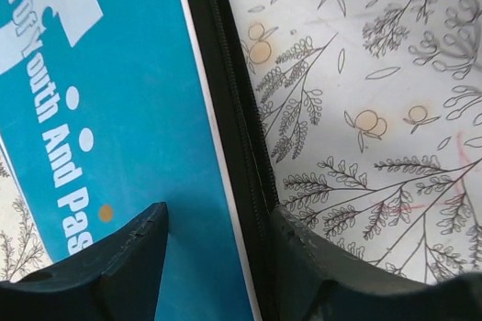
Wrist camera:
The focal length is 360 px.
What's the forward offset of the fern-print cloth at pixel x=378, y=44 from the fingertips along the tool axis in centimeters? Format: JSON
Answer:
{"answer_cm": 6.1}
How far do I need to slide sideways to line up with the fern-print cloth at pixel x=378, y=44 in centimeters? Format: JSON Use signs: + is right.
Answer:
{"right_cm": 7.1}
